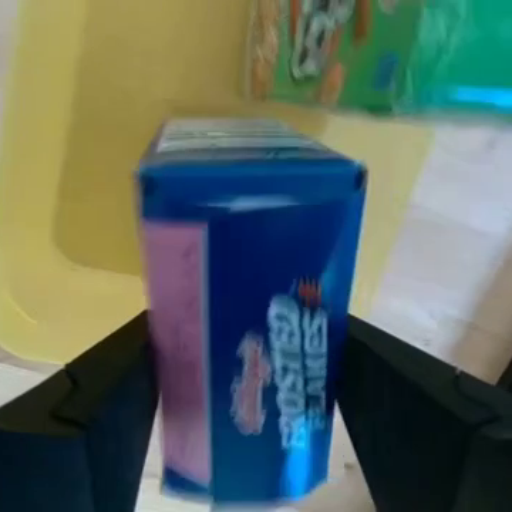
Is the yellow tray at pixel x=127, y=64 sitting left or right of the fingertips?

It's left for the yellow tray at pixel x=127, y=64.

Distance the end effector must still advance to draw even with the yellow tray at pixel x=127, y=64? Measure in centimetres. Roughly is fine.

Looks like 11 centimetres.

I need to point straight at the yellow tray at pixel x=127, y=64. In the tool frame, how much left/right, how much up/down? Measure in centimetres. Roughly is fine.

Aligning the claw with the yellow tray at pixel x=127, y=64 in the end effector's frame takes 4 centimetres left and 6 centimetres up.

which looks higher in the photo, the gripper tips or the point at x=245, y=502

The gripper tips are higher in the photo.

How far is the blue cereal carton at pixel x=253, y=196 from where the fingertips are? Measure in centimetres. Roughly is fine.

About 4 centimetres from the blue cereal carton at pixel x=253, y=196.

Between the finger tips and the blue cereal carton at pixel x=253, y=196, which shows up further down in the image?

The finger tips are further down in the image.

